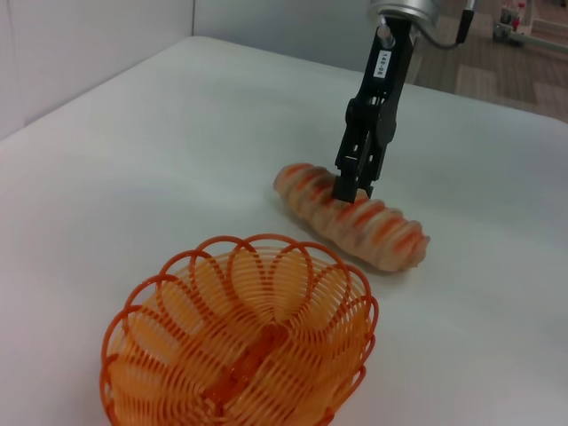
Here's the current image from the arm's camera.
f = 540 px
### Tell me the distance from the viewpoint to the point at column 455, row 82. Measure in centimetres. Number only.
267.0

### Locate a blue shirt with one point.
Not visible

